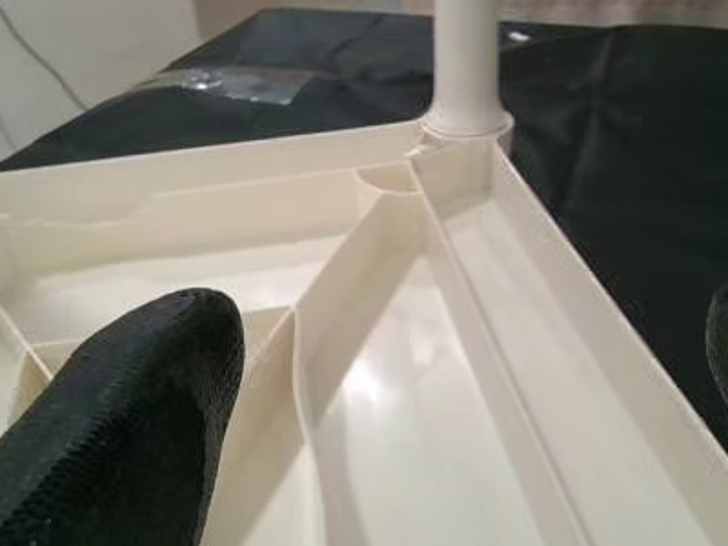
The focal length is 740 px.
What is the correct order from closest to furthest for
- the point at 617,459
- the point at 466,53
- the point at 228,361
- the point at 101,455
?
1. the point at 101,455
2. the point at 228,361
3. the point at 617,459
4. the point at 466,53

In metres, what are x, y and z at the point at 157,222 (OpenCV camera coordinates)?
(-0.100, -0.025, 0.369)

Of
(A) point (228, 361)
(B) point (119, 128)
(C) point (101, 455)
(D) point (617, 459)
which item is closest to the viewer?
(C) point (101, 455)

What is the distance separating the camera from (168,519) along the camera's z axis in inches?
3.06

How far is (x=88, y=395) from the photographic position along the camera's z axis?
7.3cm

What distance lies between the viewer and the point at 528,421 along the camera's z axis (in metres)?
0.245

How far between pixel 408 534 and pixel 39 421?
6.80 inches

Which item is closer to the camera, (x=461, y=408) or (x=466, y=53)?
(x=461, y=408)

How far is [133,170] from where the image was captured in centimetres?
38.1

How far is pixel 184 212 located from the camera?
1.212 ft

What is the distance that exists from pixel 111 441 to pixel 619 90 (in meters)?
0.527

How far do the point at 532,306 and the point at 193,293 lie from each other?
0.233 m

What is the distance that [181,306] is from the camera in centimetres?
9.3

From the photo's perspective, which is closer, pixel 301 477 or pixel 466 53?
pixel 301 477

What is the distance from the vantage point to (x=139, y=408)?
7.4 centimetres

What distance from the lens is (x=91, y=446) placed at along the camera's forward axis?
0.068 m

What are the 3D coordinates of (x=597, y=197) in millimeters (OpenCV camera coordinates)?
(131, -42, 403)

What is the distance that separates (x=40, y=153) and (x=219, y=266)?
0.221m

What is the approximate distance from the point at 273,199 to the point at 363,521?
188mm

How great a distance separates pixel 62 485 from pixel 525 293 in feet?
0.889

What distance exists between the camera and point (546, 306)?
310 mm

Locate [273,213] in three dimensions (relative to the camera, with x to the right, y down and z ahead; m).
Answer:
(-0.044, -0.030, 0.373)
